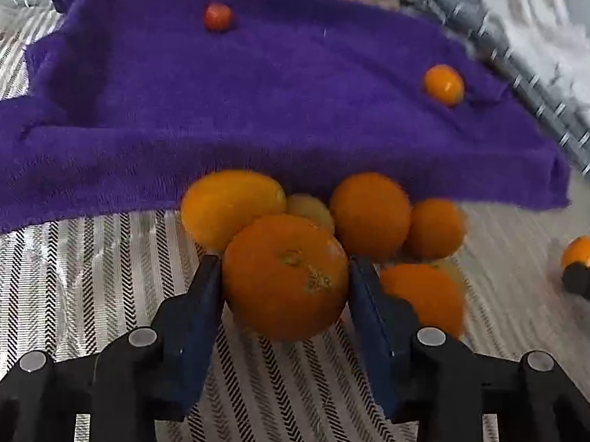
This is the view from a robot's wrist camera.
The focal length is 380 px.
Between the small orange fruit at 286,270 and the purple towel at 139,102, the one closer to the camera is the small orange fruit.
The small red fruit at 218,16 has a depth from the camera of 26.4 centimeters.
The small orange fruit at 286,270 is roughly 3.7 centimeters across.
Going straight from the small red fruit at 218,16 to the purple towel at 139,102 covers 10.8 centimeters.
